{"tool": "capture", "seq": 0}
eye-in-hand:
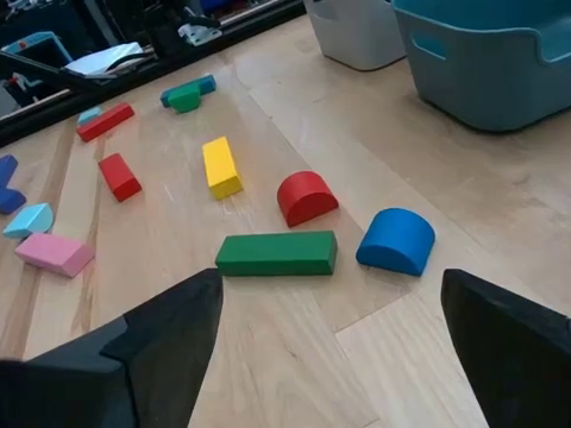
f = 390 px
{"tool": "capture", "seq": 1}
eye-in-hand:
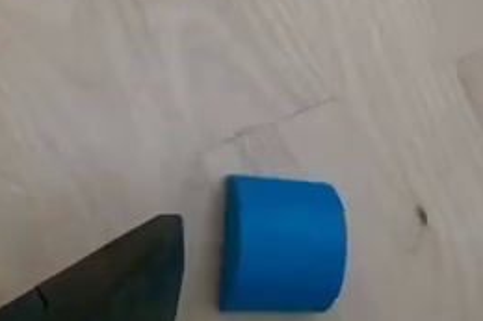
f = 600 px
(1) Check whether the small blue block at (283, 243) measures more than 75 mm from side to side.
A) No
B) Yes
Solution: A)
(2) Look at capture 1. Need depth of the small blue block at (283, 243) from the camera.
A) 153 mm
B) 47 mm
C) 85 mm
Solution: A)
